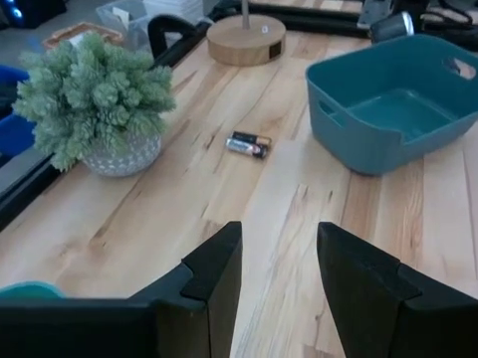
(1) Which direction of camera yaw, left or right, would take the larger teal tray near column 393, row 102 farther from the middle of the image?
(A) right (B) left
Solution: B
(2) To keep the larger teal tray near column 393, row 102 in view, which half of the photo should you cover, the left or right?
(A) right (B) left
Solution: B
